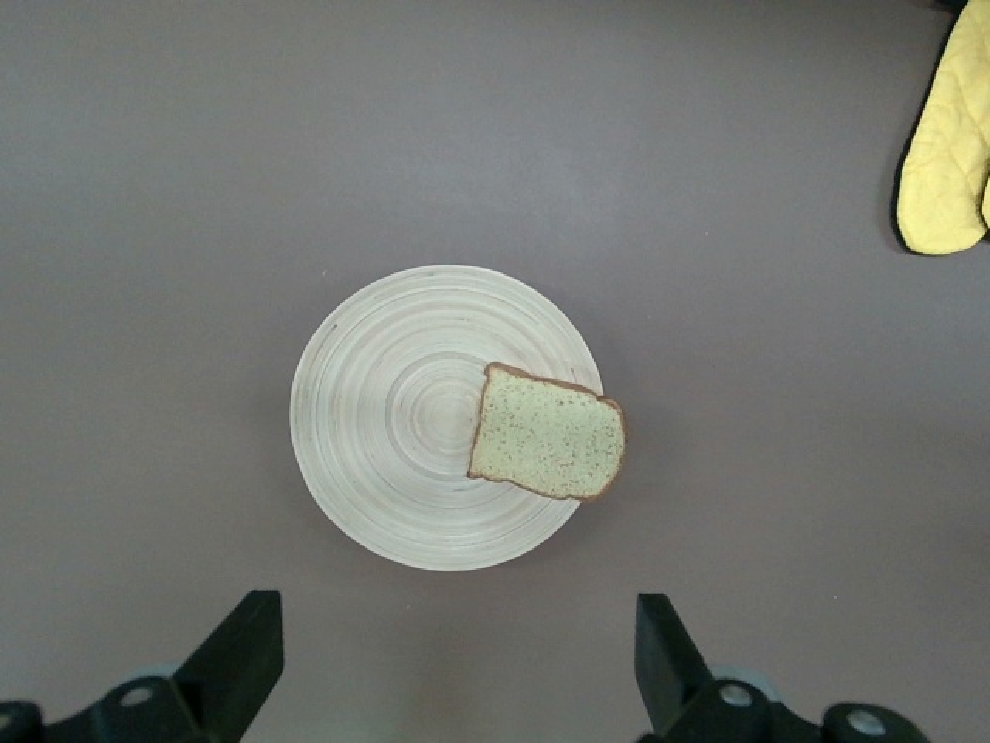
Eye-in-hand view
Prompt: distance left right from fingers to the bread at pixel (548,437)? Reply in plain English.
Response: 5 cm to the right, approximately.

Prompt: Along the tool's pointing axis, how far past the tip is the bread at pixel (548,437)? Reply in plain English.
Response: Something like 40 cm.

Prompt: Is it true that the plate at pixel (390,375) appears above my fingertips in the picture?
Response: Yes.

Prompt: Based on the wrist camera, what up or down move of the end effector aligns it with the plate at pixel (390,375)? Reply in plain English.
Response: Just 3 cm up.

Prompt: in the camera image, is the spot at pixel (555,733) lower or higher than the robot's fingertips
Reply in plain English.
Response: In the camera image, the spot at pixel (555,733) appears lower than the robot's fingertips.

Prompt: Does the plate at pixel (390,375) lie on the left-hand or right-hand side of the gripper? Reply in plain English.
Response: Left for the plate at pixel (390,375).

